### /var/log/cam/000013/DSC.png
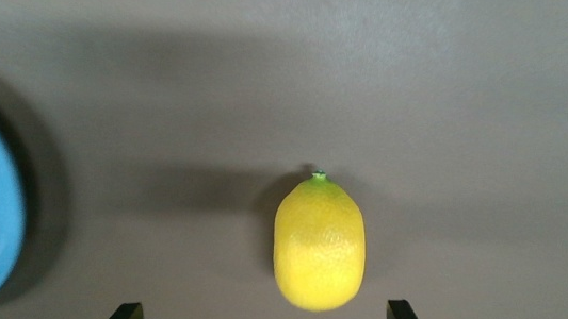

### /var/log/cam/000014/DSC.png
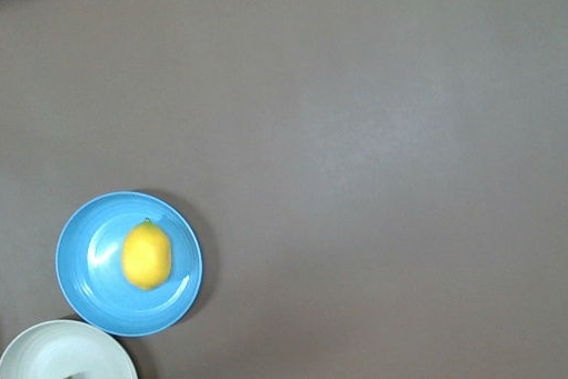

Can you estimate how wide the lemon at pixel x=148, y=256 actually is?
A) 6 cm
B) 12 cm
A)
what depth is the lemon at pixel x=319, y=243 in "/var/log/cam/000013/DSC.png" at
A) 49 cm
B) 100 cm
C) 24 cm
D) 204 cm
C)
